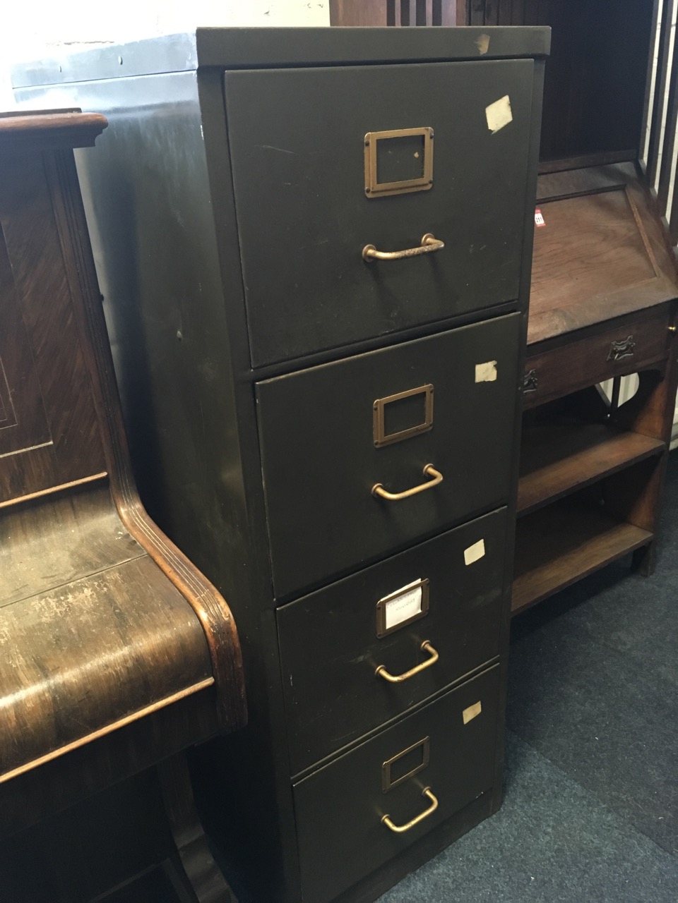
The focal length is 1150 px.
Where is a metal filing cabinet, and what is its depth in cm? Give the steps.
Location: (330, 407)
Opposite edges: (292, 34), (374, 894)
Size in pixels = √((374 - 292)² + (894 - 34)²) = 864 px
True size ≈ 118.6 cm
Depth = focal length × true size / size in pixels = 1150 × 118.6 / 864 = 157.9 cm
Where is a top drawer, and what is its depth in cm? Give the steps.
Location: (345, 219)
Opposite edges: (244, 279), (529, 100)
Size in pixels = √((529 - 244)² + (279 - 100)²) = 337 px
True size ≈ 42.8 cm
Depth = focal length × true size / size in pixels = 1150 × 42.8 / 337 = 146.1 cm
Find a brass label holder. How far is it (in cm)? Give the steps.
Location: (404, 183)
Opposite edges: (365, 186), (432, 139)
Size in pixels = √((432 - 365)² + (186 - 139)²) = 82 px
True size ≈ 10.4 cm
Depth = focal length × true size / size in pixels = 1150 × 10.4 / 82 = 145.9 cm
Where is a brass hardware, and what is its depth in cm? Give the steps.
Location: (407, 252)
Opposite edges: (362, 257), (444, 243)
Size in pixels = √((444 - 362)² + (257 - 243)²) = 83 px
True size ≈ 10.8 cm
Depth = focal length × true size / size in pixels = 1150 × 10.8 / 83 = 149.6 cm
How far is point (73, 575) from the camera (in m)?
1.505
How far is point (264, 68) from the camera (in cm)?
133.1
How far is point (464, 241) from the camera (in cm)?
158.2
